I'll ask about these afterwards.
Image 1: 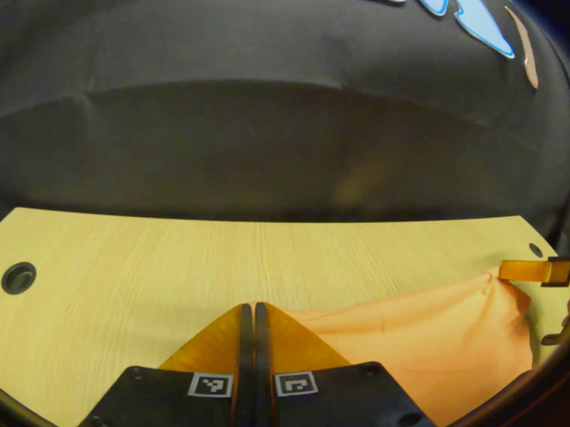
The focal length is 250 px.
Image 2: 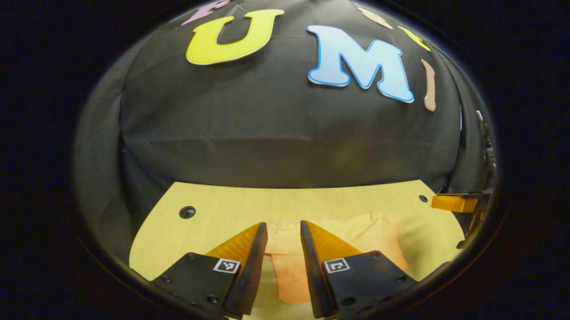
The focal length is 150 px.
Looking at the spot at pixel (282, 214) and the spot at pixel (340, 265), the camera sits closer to the spot at pixel (340, 265).
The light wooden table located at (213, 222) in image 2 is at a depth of 314 mm.
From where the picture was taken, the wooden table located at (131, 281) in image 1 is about 189 mm away.
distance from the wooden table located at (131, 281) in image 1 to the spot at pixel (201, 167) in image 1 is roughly 167 mm
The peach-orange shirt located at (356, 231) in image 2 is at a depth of 293 mm.
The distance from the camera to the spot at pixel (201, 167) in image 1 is 272 mm.
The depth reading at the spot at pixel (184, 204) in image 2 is 352 mm.
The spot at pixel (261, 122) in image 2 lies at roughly 394 mm from the camera.
